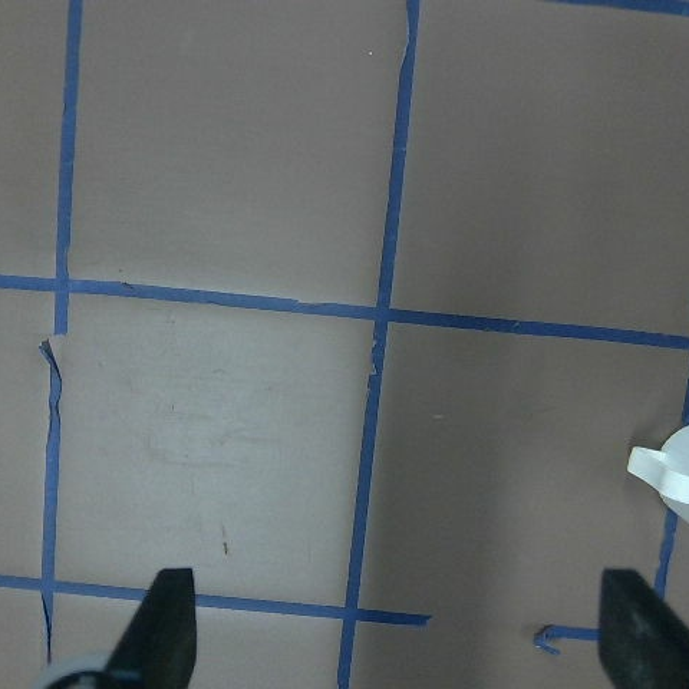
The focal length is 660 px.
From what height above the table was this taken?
roughly 19.5 inches
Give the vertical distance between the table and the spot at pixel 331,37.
roughly 0.0 inches
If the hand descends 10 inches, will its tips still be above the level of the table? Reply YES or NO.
YES
